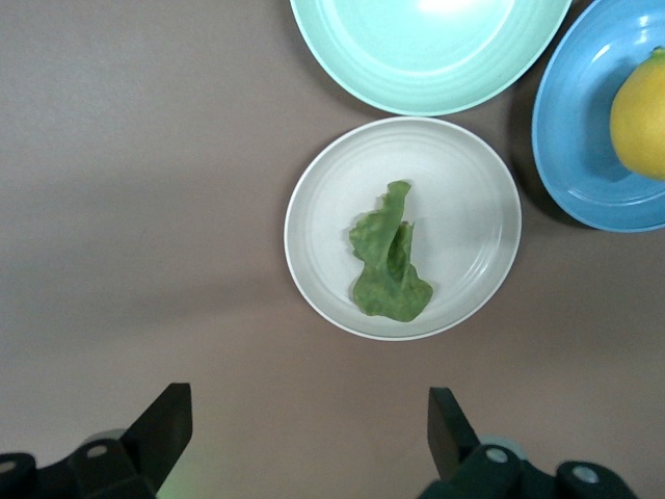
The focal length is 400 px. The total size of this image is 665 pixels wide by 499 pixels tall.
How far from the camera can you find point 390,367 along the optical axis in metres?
0.42

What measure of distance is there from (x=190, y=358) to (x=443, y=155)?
12.22 inches

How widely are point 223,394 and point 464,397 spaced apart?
0.26 m

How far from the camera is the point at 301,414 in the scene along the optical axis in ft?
1.44

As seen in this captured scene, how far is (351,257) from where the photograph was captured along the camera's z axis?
1.196 feet

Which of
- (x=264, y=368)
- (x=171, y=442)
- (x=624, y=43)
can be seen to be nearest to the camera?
(x=171, y=442)

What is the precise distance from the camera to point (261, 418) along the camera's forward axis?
1.444ft

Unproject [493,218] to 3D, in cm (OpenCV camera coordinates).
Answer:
(13.6, -3.0, 34.7)

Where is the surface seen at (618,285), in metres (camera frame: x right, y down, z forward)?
(0.275, 0.030, 0.388)

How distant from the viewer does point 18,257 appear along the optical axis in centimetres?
36.2

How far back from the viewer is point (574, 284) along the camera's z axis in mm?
386

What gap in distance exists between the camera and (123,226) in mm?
354

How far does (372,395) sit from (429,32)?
0.34 m

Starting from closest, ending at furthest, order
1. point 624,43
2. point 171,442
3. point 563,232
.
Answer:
point 171,442
point 624,43
point 563,232

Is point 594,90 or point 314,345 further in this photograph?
point 314,345

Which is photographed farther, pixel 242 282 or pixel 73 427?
pixel 73 427

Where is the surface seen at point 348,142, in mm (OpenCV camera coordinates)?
(10, -86, 313)

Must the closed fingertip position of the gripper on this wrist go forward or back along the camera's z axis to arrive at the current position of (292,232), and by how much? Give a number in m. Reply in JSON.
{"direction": "forward", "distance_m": 0.174}

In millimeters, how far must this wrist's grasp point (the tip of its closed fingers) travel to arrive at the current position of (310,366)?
258

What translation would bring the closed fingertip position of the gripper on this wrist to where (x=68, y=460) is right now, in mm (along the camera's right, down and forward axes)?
(-58, -10, -63)

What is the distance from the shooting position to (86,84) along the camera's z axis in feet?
1.02

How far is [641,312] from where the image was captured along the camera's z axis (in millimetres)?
399

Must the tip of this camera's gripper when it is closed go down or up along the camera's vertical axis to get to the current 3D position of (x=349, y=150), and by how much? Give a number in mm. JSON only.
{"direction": "up", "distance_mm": 145}

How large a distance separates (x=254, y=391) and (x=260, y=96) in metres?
0.29

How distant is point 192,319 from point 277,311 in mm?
84

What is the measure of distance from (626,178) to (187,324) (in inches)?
16.39

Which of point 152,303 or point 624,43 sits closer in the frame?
point 624,43
